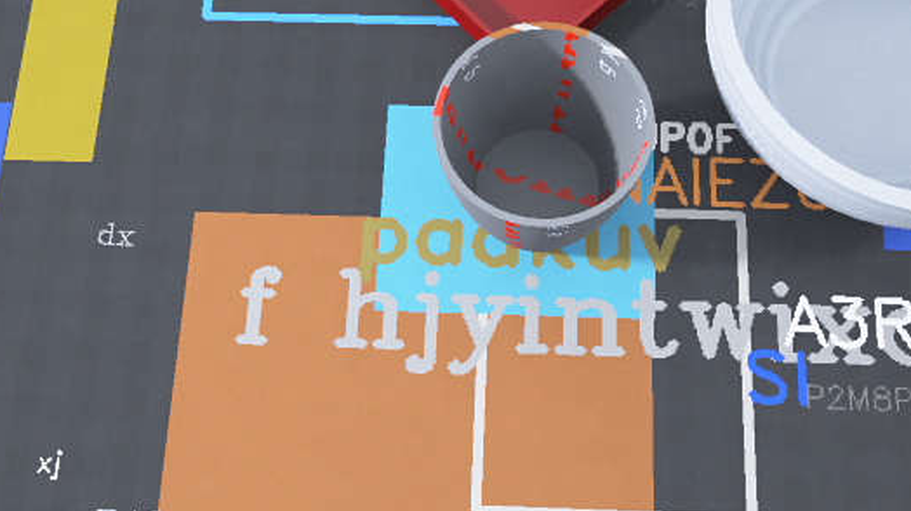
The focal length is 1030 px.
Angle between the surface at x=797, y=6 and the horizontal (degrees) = 40
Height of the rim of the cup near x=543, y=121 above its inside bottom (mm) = 44
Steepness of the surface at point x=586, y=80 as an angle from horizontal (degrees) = 82
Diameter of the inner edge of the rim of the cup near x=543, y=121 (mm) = 48
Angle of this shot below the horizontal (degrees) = 73
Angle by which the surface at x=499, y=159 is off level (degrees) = 1
